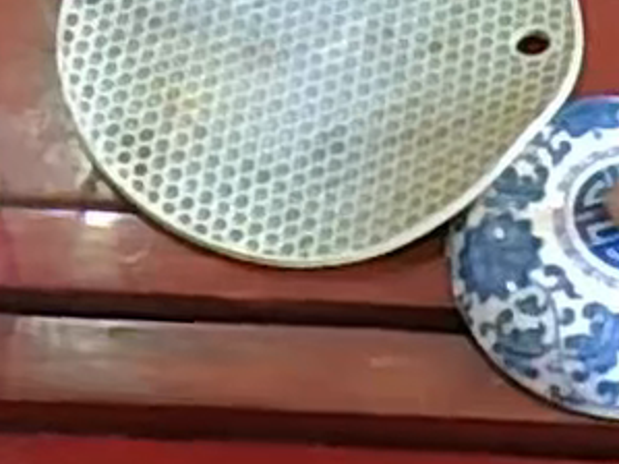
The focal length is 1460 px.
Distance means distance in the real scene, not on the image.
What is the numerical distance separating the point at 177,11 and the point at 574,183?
140 millimetres

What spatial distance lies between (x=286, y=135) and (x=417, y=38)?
2.17 inches

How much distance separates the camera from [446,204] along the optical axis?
426 mm

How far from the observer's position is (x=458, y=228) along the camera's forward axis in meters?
0.427

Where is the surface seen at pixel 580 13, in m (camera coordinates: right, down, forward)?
(0.087, -0.070, 0.463)

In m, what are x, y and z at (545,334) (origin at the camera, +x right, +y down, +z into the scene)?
(0.066, 0.029, 0.407)

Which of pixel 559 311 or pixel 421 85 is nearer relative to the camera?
pixel 559 311

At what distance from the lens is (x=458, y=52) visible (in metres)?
0.461

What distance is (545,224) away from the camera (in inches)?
16.24

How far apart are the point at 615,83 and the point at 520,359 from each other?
0.100 meters

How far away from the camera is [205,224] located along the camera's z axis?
1.419ft

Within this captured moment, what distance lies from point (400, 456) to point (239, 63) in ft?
0.433

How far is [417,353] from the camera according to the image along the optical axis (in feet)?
1.397

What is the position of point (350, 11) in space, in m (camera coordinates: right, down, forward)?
(0.013, -0.071, 0.470)

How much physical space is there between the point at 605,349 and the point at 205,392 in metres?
0.115

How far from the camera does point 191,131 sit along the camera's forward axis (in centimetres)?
44.7

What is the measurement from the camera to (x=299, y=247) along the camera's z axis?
429mm

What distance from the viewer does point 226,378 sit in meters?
0.427

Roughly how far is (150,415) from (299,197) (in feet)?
0.254
